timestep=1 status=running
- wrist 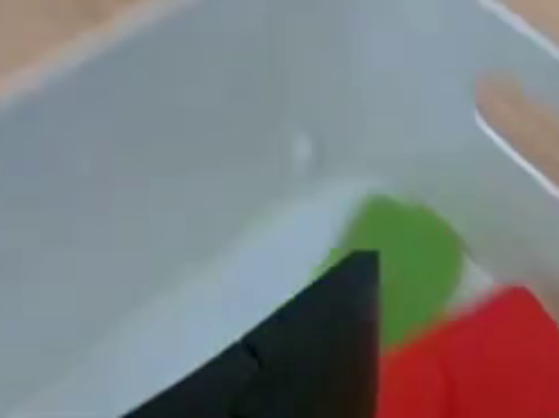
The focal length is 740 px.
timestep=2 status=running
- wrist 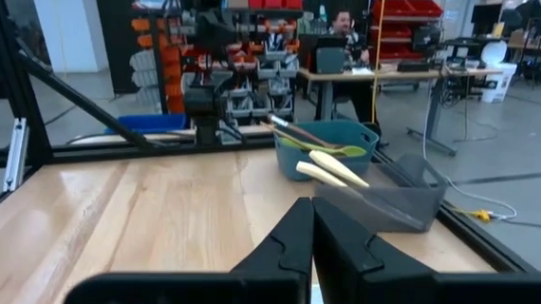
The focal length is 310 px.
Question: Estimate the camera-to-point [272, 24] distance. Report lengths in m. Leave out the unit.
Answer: 2.158

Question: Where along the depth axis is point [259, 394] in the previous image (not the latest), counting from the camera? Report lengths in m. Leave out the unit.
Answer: 0.065

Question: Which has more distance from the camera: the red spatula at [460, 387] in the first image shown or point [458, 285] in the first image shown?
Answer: point [458, 285] in the first image shown

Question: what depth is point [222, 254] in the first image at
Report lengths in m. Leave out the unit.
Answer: 0.200

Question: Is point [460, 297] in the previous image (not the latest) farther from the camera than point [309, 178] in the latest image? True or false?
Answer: False.

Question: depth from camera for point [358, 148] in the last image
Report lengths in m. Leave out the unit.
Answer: 0.638

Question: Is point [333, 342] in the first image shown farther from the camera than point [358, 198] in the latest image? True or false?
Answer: False.

